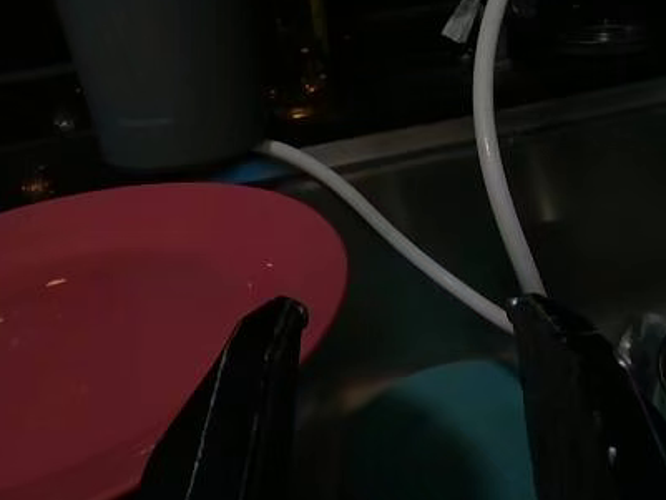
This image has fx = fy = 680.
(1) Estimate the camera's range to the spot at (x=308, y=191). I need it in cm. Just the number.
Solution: 46.2
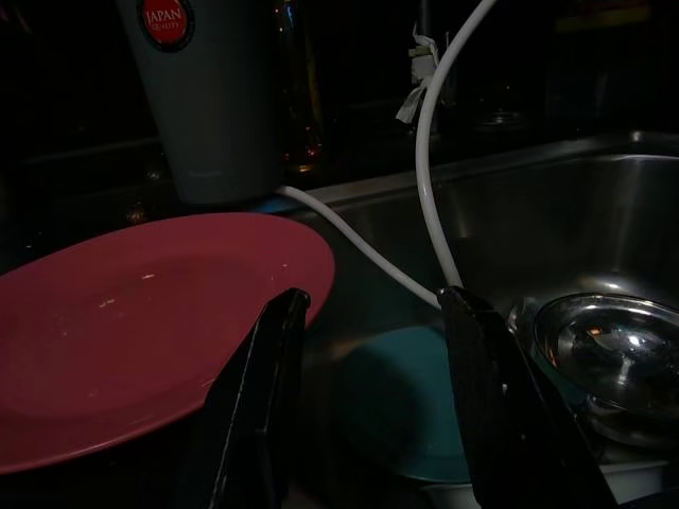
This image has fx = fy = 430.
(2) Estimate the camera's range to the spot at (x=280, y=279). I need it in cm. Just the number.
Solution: 25.1
